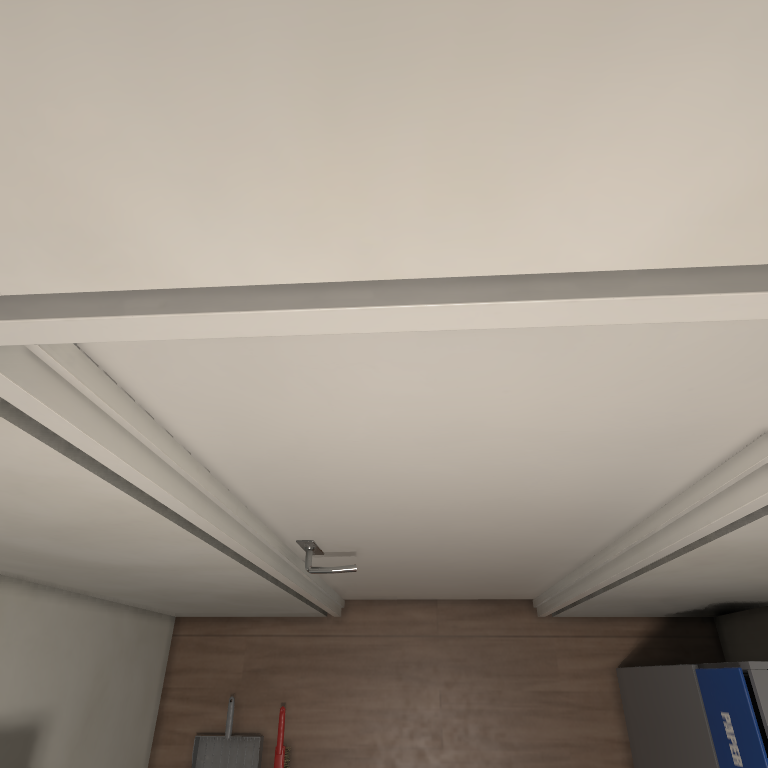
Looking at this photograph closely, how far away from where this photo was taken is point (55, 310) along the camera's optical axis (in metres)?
0.361

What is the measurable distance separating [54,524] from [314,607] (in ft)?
4.004

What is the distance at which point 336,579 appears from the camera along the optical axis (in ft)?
5.582

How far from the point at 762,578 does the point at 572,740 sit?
3.433 ft

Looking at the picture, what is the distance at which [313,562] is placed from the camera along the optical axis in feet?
4.756

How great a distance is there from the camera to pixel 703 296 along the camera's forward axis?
0.331m

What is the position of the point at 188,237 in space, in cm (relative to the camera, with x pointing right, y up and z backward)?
(-10.8, 8.1, -28.9)

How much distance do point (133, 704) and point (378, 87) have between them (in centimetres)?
222.8

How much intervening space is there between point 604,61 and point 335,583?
1782 millimetres

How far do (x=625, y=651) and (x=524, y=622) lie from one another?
381 mm

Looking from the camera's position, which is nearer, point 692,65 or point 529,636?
point 692,65

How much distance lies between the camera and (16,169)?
25.1cm

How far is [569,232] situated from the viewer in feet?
0.931

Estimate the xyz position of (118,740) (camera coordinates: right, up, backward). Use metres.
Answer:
(-0.885, -1.189, -1.741)

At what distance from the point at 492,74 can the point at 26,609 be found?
5.445ft

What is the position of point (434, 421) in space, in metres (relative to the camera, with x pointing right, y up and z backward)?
(0.062, -0.046, -0.645)

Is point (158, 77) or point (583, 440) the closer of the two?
point (158, 77)

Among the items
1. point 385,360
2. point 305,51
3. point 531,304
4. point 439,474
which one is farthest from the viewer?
point 439,474

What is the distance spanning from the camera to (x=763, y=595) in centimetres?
150.1

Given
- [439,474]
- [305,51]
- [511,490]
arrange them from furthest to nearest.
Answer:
[511,490] → [439,474] → [305,51]

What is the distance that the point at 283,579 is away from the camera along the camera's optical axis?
4.303 ft

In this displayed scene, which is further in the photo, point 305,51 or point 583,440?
point 583,440

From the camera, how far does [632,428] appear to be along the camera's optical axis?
65.9cm
